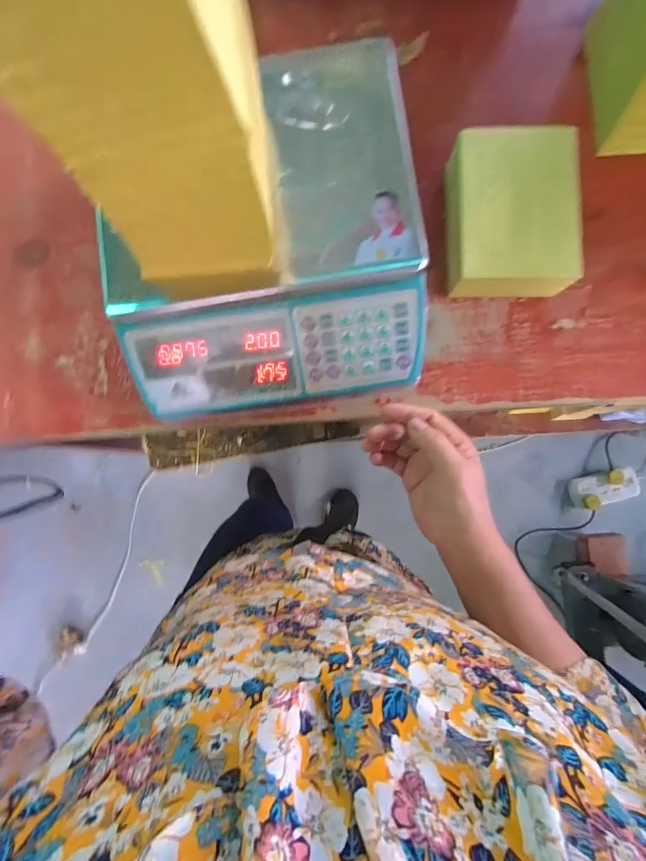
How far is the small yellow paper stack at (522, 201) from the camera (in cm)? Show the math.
Edges: (519, 125), (519, 298)
True size ≈ 18.7 cm
Size in pixels = 298 − 125 = 173 px
Focal length ≈ 390 px
Distance = focal length × true size ÷ size in pixels = 390 × 18.7 ÷ 173 = 42.2 cm
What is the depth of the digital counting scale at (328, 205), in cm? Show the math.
Edges: (270, 55), (270, 406)
True size ≈ 35.8 cm
Size in pixels = 406 − 55 = 351 px
Distance = focal length × true size ÷ size in pixels = 390 × 35.8 ÷ 351 = 39.8 cm
